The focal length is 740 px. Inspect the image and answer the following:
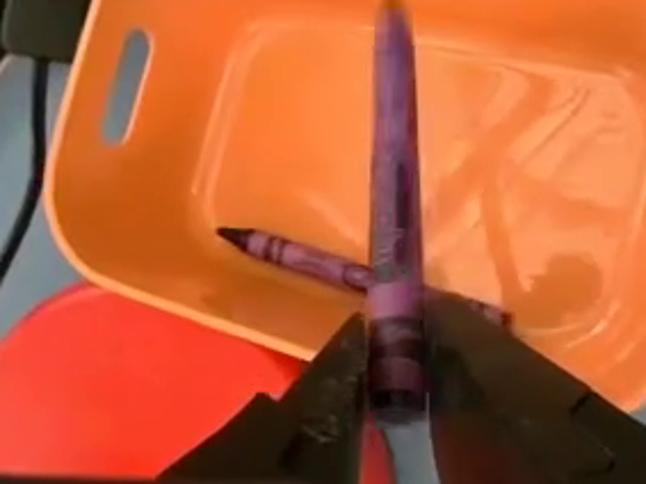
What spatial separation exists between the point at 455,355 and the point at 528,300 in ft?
0.40

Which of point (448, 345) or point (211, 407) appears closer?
point (448, 345)

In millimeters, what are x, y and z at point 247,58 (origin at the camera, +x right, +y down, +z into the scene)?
(-24, -59, 236)

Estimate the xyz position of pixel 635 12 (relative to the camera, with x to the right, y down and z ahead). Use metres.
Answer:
(0.074, -0.055, 0.174)

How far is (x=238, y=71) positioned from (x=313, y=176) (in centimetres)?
4.3

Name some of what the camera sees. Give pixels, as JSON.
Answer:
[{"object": "purple crayon", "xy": [386, 181]}]

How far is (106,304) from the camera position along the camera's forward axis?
22.1cm

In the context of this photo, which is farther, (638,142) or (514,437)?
(638,142)

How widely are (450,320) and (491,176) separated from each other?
0.12 metres

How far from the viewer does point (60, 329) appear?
22.5 centimetres

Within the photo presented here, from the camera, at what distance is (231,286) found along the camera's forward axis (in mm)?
217

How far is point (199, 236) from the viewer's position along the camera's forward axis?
0.768 feet

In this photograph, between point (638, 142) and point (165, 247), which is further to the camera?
point (165, 247)

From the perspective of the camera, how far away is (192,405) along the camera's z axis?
0.21m

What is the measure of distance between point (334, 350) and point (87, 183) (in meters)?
0.13

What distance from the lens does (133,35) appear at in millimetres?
229

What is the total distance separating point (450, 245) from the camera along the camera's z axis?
0.21 m

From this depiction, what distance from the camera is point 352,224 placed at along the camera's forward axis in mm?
222
